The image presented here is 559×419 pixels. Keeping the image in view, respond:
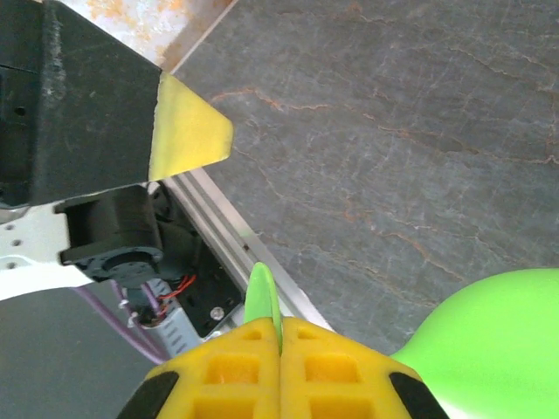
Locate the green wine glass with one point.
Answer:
[490,336]

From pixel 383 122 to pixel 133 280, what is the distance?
11.61 inches

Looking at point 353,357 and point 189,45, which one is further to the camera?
point 189,45

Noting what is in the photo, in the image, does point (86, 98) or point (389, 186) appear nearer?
point (86, 98)

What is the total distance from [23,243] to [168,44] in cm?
41.2

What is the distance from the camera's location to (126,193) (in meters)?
0.305

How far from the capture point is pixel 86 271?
11.29 inches

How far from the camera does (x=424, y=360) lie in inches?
4.60

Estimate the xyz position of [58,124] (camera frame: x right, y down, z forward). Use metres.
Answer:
(-0.066, -0.024, 0.099)

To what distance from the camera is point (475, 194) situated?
0.302m

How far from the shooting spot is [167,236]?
13.78 inches

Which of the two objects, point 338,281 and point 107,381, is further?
point 107,381

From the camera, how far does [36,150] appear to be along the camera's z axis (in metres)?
0.099

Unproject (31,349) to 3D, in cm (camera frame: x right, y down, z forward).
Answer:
(-36.1, 20.5, 48.5)

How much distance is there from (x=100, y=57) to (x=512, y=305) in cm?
15.6

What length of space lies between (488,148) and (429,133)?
5.4 cm

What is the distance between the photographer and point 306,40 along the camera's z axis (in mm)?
425

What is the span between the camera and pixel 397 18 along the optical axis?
0.379 m
